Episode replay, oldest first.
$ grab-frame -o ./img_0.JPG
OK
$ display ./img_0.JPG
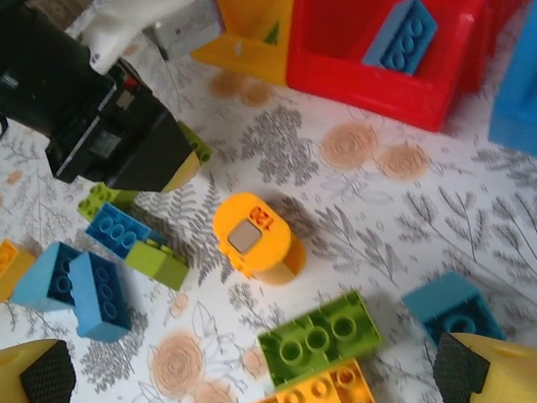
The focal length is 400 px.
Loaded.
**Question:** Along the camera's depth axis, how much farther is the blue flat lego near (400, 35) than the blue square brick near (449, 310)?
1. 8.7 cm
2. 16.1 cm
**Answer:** 1.

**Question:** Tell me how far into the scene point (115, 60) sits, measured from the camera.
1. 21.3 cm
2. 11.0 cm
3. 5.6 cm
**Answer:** 1.

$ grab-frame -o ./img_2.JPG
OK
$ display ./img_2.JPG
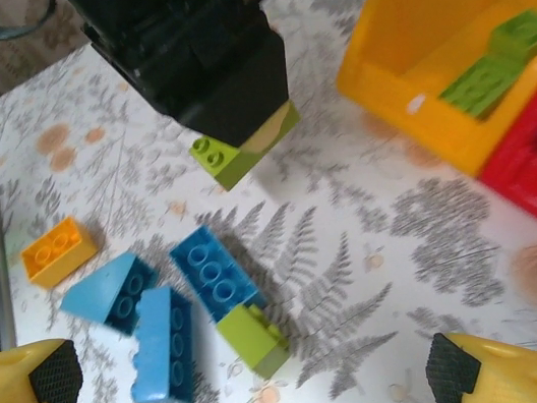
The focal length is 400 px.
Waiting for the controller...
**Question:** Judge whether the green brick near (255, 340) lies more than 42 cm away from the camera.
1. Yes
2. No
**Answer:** 2.

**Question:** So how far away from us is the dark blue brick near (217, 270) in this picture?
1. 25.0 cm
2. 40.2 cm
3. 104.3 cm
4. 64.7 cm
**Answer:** 1.

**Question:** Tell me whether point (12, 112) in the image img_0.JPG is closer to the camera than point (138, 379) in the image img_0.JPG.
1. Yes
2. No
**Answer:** 1.

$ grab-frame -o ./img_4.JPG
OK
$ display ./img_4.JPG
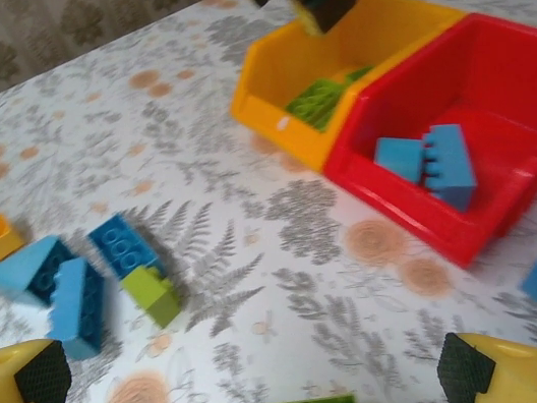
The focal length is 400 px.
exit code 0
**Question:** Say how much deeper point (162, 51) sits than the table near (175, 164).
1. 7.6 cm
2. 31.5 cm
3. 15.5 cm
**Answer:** 3.

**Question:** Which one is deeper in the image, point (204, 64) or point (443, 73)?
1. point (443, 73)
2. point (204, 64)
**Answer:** 2.

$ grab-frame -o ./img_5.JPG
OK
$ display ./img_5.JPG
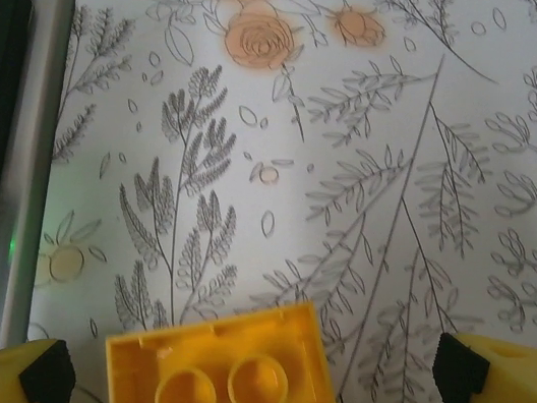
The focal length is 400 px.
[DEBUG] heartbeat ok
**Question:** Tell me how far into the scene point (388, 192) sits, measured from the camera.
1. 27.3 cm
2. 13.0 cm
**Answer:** 2.

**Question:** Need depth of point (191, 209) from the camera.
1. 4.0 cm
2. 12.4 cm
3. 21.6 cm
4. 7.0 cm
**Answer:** 2.

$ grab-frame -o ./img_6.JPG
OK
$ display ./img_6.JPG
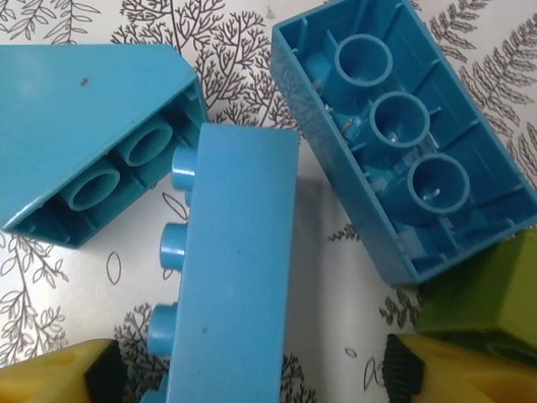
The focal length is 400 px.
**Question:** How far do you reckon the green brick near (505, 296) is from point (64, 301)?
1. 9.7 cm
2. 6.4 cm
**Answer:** 1.

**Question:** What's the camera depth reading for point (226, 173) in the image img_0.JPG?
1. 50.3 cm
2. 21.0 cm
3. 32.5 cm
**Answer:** 3.

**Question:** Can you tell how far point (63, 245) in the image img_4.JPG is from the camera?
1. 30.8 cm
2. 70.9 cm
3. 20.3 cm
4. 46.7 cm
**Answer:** 1.

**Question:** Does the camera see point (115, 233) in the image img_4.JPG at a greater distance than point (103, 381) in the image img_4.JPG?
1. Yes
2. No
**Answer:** 1.

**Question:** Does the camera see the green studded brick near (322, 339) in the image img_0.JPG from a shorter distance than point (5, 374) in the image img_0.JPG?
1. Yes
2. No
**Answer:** 2.

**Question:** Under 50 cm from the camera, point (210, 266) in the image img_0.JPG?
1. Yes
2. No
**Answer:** 1.

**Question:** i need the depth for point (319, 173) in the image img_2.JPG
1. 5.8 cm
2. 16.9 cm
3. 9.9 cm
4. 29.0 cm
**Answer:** 4.

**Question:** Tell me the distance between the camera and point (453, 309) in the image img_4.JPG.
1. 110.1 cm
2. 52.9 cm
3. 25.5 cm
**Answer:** 3.

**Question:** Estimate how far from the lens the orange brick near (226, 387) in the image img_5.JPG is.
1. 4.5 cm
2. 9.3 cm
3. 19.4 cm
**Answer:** 2.

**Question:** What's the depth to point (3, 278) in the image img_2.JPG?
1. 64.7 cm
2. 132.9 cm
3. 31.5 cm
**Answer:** 3.

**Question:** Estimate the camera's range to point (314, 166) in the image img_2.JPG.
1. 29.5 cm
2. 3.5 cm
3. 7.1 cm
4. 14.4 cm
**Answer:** 1.

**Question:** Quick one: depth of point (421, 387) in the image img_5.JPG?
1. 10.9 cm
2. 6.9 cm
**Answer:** 1.

